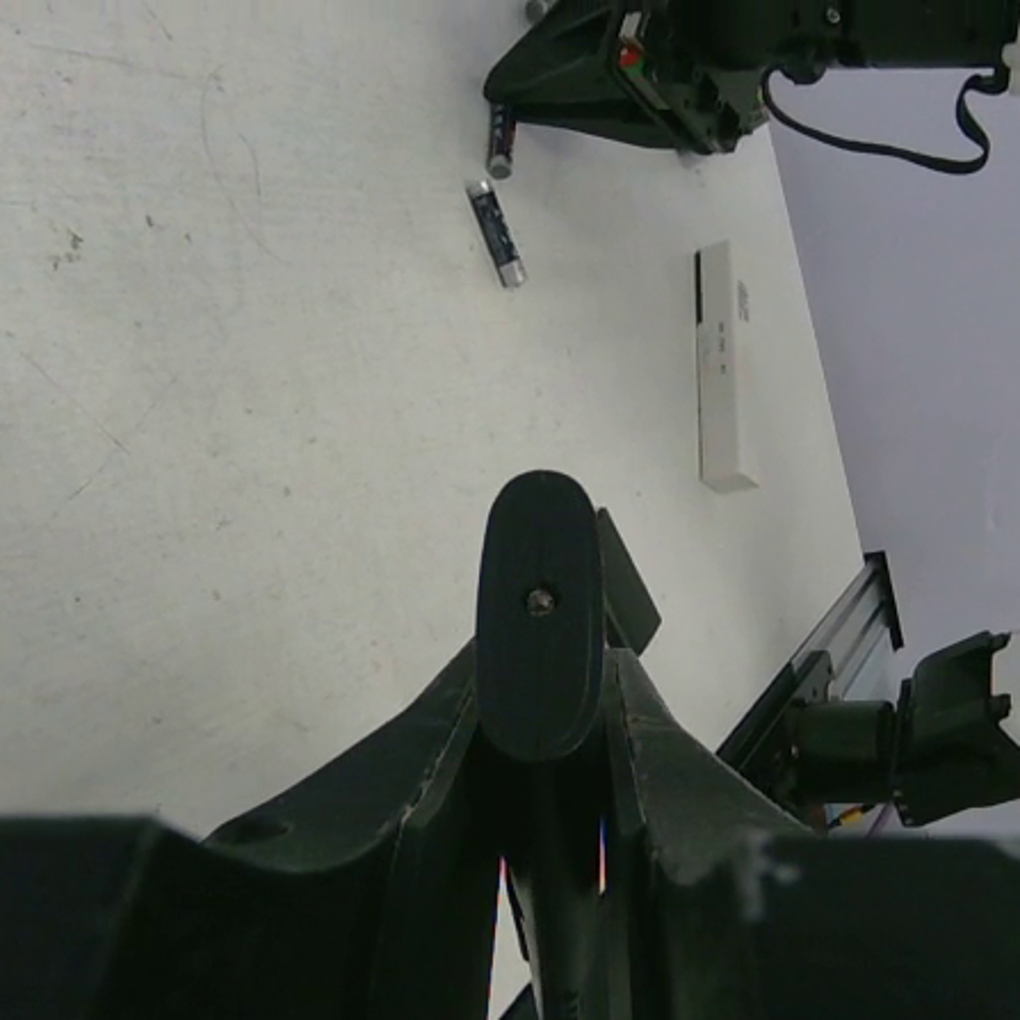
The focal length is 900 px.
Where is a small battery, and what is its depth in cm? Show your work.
Location: (480, 192)
Endpoints: (477, 183), (516, 286)
Size in the image = √((516 - 477)² + (286 - 183)²) = 110 px
Real size ≈ 4.2 cm
Distance from the camera = focal length × real size / size in the image = 900 × 4.2 / 110 = 34.4 cm
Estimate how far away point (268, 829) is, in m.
0.073
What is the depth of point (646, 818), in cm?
7.7
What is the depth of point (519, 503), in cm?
10.8
